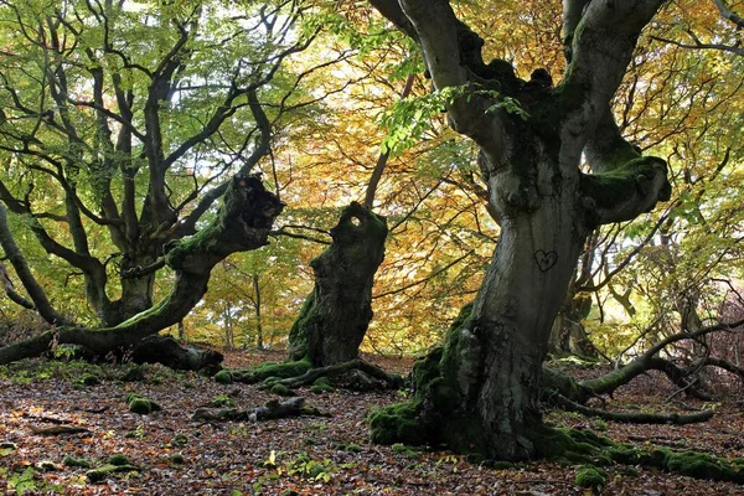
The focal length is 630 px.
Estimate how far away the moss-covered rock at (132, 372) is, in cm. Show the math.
Endpoints: (120, 377), (144, 377)
Physical size ≈ 33.7 cm
Apparent size = 144 − 120 = 24 px
Depth = focal length × physical size ÷ apparent size = 630 × 33.7 ÷ 24 = 884.6 cm
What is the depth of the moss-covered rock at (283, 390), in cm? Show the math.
Endpoints: (270, 387), (295, 394)
Physical size ≈ 36.9 cm
Apparent size = √((295 − 270)² + (394 − 387)²) = 26 px
Depth = focal length × physical size ÷ apparent size = 630 × 36.9 ÷ 26 = 894.1 cm
